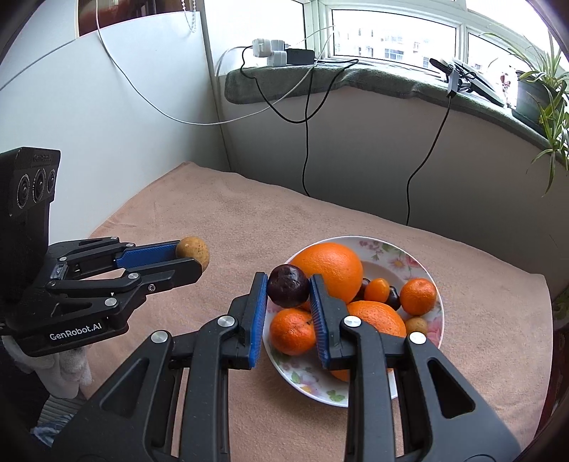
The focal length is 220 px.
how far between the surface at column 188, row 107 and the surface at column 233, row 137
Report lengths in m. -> The distance is about 0.154 m.
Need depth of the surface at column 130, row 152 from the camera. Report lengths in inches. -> That's 13.9 in.
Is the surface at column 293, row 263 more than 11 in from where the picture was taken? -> no
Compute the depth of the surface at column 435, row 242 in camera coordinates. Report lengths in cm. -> Somewhere near 26.0 cm.
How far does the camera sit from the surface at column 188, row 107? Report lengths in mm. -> I'd estimate 437 mm.
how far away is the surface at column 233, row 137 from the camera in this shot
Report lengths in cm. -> Its depth is about 55.0 cm.
